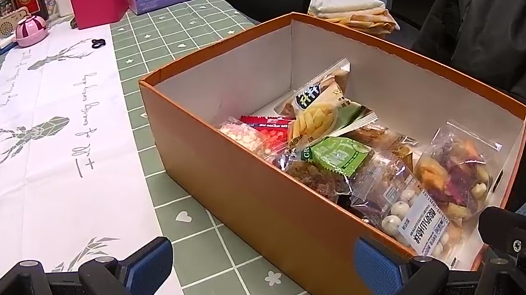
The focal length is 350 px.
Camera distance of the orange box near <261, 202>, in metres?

~0.236 metres

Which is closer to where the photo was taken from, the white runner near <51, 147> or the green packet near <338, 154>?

The green packet

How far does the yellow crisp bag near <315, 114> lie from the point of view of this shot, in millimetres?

~335 millimetres

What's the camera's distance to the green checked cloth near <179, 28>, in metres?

~0.664 metres

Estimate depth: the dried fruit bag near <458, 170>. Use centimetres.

~27.6 centimetres

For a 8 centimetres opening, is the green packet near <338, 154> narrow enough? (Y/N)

Y

